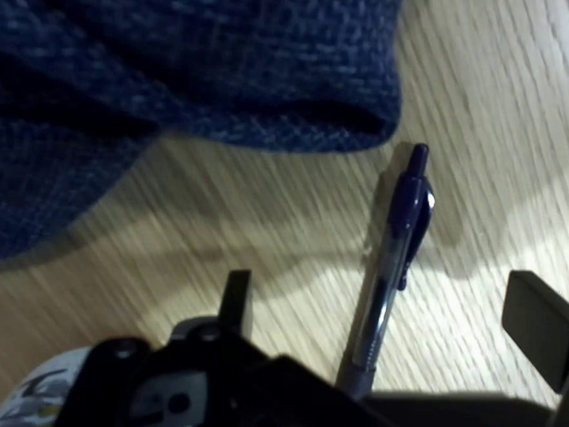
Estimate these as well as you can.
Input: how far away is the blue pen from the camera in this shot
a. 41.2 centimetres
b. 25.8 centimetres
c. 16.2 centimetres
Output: c
